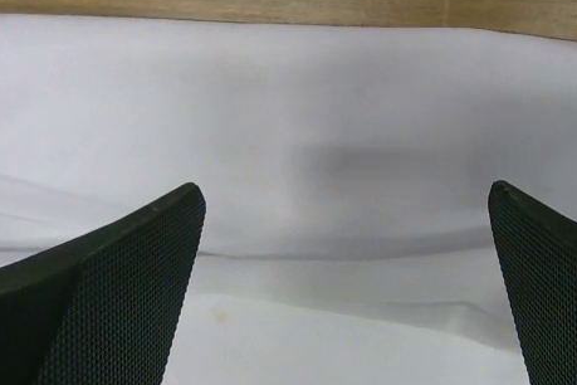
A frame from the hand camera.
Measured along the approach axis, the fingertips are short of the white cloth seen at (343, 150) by 35 mm.
